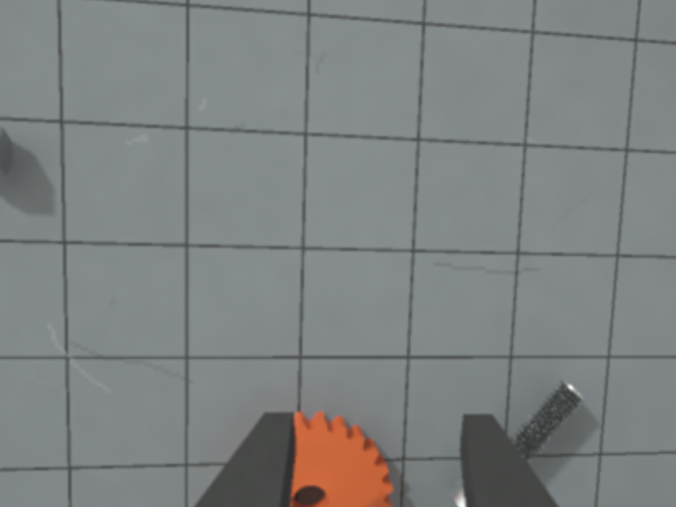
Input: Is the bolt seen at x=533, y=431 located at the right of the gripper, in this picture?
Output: Yes.
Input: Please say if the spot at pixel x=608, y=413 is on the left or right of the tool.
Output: Right.
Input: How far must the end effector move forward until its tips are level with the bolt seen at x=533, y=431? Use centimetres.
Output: 2.0 cm.
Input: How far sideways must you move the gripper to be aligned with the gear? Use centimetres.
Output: 0.8 cm to the left.
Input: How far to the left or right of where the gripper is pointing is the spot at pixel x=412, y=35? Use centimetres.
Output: 0.8 cm to the right.
